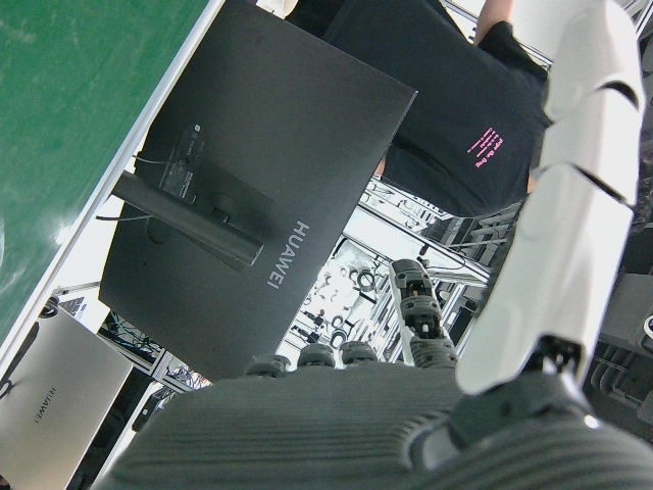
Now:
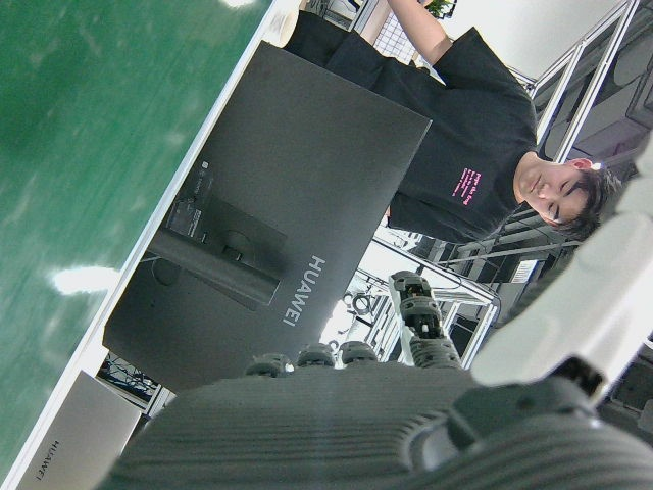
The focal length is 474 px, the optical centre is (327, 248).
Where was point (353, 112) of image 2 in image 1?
[341, 80]
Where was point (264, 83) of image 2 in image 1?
[256, 48]
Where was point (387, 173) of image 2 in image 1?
[371, 142]
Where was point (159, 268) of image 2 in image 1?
[152, 227]
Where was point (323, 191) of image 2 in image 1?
[310, 158]
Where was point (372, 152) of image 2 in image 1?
[358, 121]
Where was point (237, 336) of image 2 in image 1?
[223, 296]
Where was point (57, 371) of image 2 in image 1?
[20, 298]
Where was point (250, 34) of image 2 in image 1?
out of view
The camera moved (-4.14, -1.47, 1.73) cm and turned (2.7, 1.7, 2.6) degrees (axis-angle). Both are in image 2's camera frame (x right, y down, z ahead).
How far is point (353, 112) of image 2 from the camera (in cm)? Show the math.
Match in image 1: (341, 80)
Lens distortion: small
Corrected for the turn = (341, 80) rotated by (-2.7, -1.7, -2.6) degrees = (320, 105)
Parallax in x = 320 - 353 = -33 px
Pixels from centre = 320 - 327 = -7 px
Depth = (focal length · move right - pixels from centre · move ahead) / parallax = (474 · (-4.14) - (-7) · 1.73) / (-33) = (-1962.36 - (-12.11)) / (-33) = -1950.25 / (-33) = 59.1 cm
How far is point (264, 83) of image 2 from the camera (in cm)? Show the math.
Match in image 1: (256, 48)
Lens distortion: small
Corrected for the turn = (256, 48) rotated by (-2.7, -1.7, -2.6) degrees = (235, 77)
Parallax in x = 235 - 264 = -29 px
Pixels from centre = 235 - 327 = -92 px
Depth = (focal length · move right - pixels from centre · move ahead) / parallax = (474 · (-4.14) - (-92) · 1.73) / (-29) = (-1962.36 - (-159.16)) / (-29) = -1803.2 / (-29) = 62.2 cm
